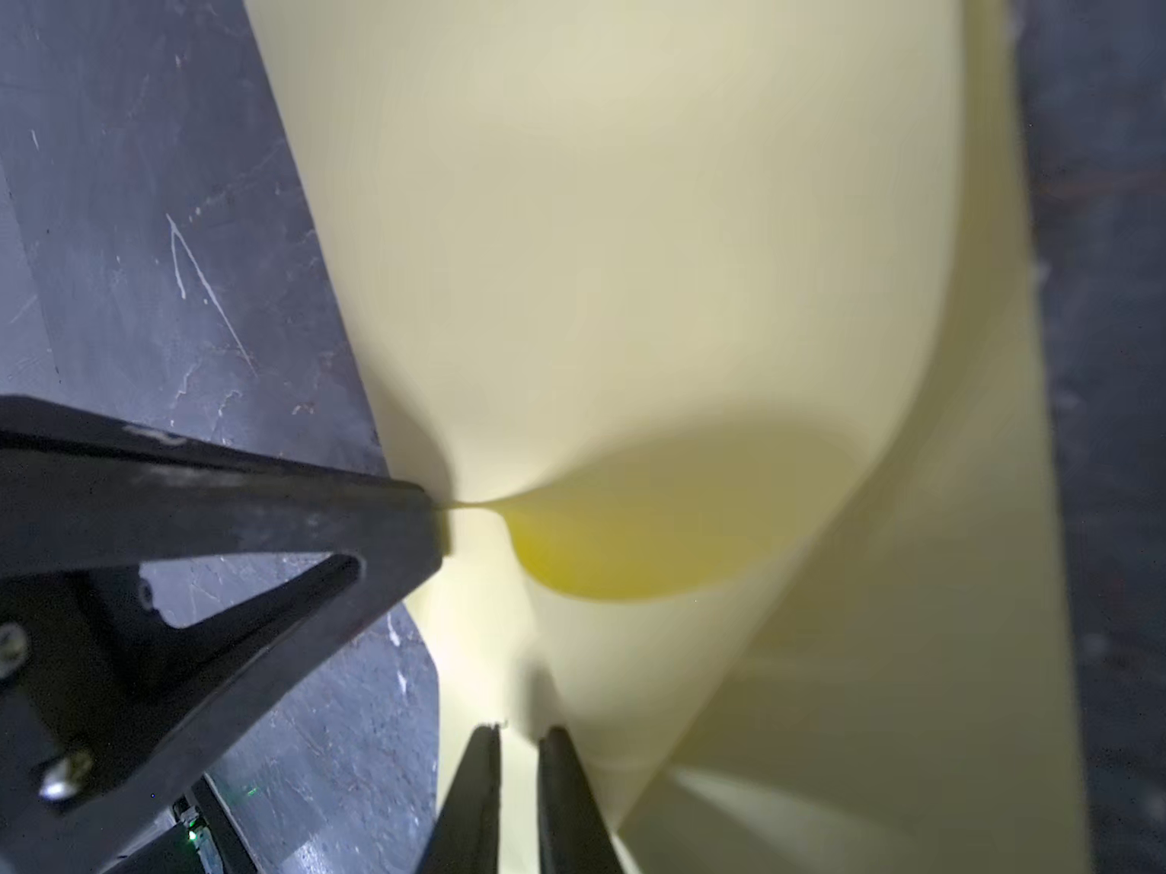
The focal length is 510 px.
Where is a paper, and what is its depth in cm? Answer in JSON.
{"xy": [671, 223], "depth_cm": 5.8}
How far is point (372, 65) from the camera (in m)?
0.083
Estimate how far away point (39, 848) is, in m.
0.073
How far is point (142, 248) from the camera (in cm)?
19.2
